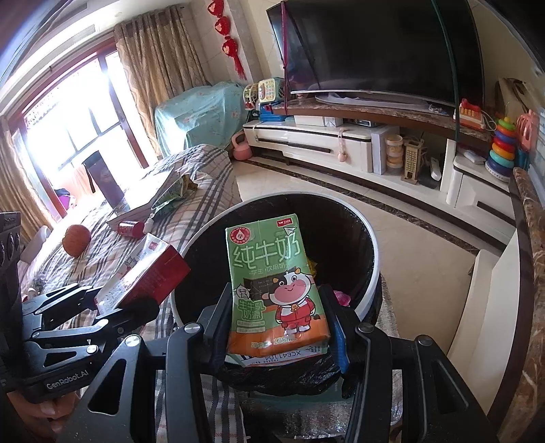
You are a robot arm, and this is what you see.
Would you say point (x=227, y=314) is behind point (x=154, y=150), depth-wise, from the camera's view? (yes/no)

No

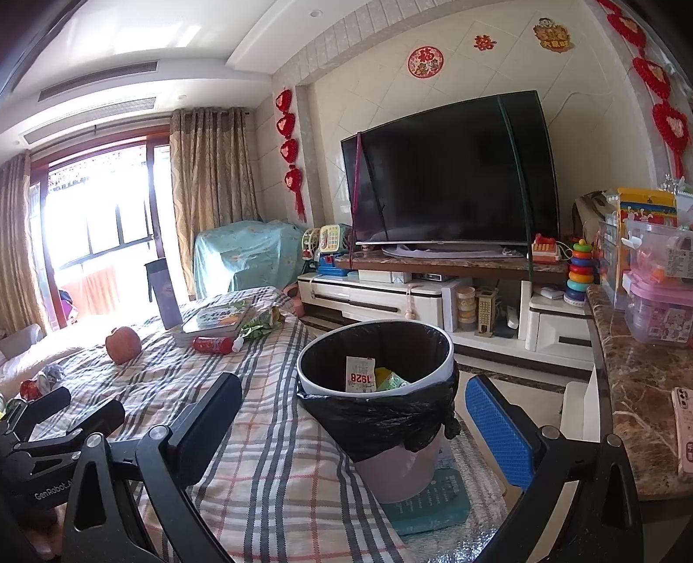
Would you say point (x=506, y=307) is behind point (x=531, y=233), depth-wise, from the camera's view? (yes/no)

Yes

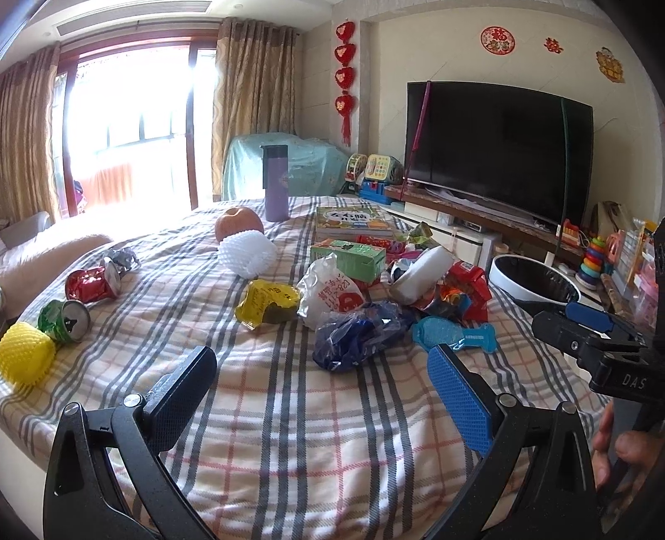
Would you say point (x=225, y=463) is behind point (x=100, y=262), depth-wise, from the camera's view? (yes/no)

No

